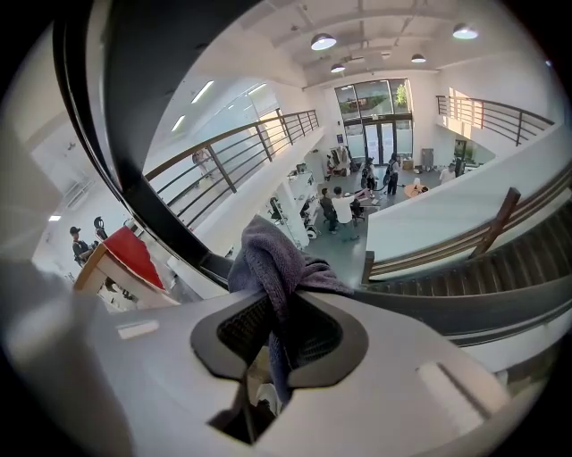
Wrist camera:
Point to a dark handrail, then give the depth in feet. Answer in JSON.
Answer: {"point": [218, 163], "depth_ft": 5.3}
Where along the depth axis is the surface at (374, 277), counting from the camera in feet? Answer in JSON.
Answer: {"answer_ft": 7.4}
